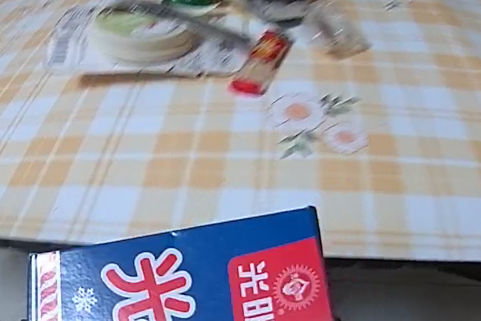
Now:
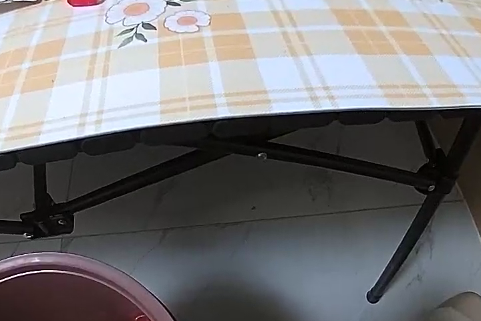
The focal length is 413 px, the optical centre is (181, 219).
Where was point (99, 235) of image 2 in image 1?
hidden
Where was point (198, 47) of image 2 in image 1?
[355, 172]
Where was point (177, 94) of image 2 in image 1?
[336, 225]
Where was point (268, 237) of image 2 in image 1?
[364, 299]
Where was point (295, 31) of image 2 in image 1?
[439, 165]
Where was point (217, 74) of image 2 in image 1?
[372, 207]
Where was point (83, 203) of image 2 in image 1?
hidden
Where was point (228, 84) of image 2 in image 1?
[381, 221]
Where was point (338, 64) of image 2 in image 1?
[471, 209]
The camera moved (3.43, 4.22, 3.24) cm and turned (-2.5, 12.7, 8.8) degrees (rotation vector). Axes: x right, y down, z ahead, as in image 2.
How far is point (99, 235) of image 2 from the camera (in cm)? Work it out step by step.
In image 1: hidden, so can't triangulate
Estimated depth ~ 74.0 cm
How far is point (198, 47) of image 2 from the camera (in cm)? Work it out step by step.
In image 1: (355, 172)
Lens distortion: too large to triangulate
Estimated depth ~ 20.4 cm
